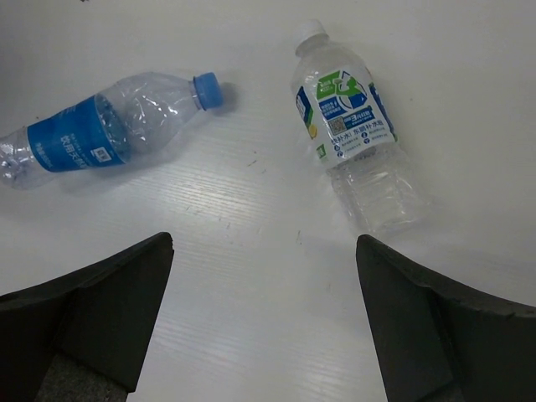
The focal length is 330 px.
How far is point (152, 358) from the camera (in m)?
0.334
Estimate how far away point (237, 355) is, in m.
0.321
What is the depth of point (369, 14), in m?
0.319
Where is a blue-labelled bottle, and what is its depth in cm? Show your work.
Position in the image: (127, 121)
Endpoints: (95, 94), (122, 164)
Size in pixels = √((122 − 95)² + (164 − 94)²) = 75 px
Real size ≈ 6.7 cm
Distance from the camera = focal length × real size / size in pixels = 330 × 6.7 / 75 = 29.5 cm
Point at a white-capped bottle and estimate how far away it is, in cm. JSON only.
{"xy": [339, 105], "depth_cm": 25.3}
